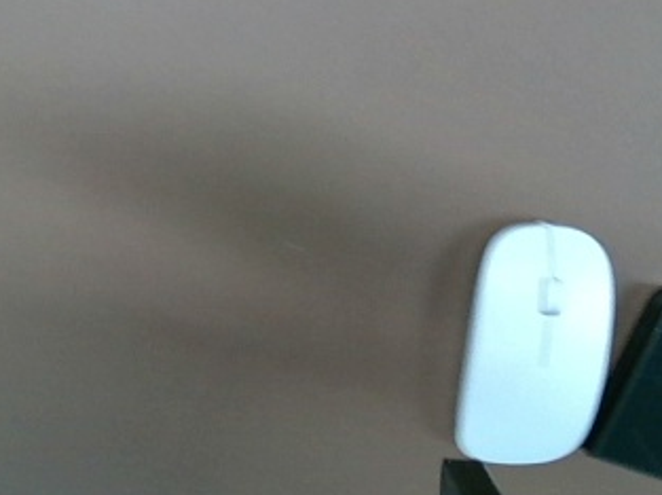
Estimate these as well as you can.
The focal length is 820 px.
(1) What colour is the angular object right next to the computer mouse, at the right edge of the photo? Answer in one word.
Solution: Black
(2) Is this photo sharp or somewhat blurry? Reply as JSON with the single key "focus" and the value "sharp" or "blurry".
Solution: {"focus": "blurry"}
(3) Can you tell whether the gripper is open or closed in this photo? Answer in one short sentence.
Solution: No, too little of any gripper can be clearly seen to tell whether it is open or closed.
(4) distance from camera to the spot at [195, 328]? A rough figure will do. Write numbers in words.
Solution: thirty-seven centimetres
